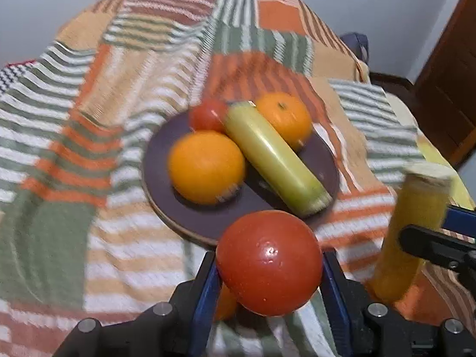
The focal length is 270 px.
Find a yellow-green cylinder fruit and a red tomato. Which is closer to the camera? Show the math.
Yellow-green cylinder fruit: at (279, 165), depth ≈ 21.4 cm
Red tomato: at (267, 255), depth ≈ 9.6 cm
Comparison: 9.6 < 21.4
Closer to the camera: red tomato
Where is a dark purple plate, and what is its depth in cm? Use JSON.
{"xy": [202, 223], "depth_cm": 20.0}
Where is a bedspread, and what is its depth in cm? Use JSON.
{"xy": [49, 235], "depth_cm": 15.7}
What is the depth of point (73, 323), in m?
0.127
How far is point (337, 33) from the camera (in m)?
1.429
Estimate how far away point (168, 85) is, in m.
0.288
